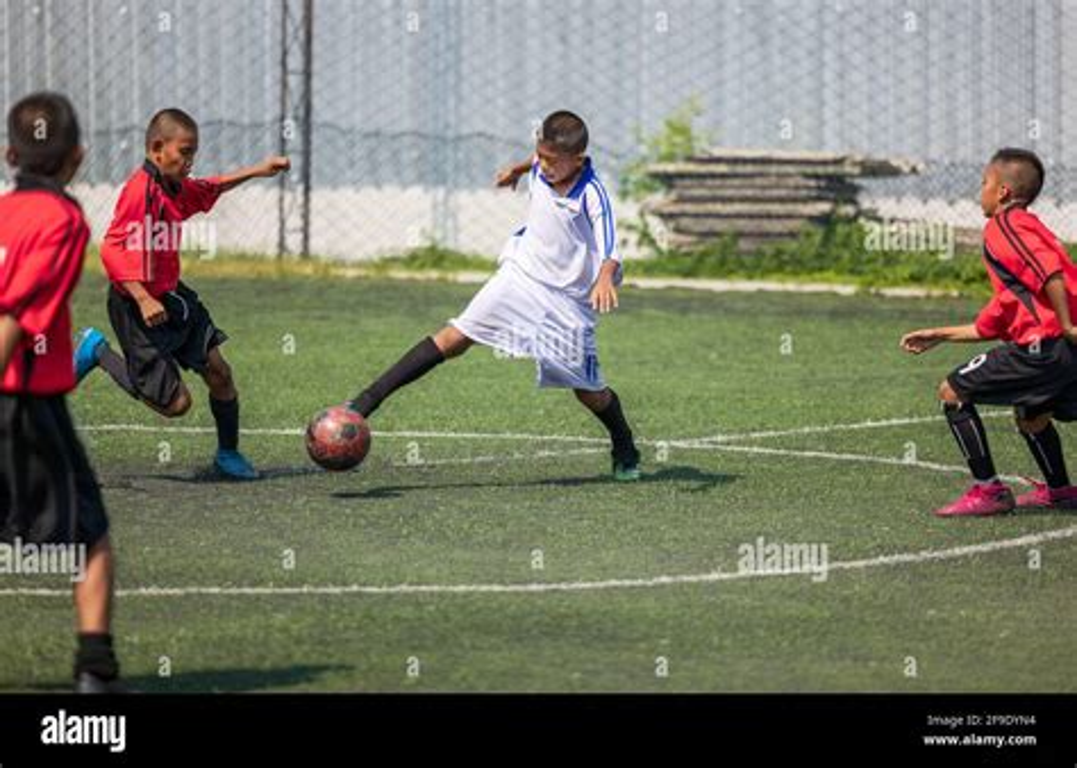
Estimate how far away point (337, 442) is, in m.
11.266
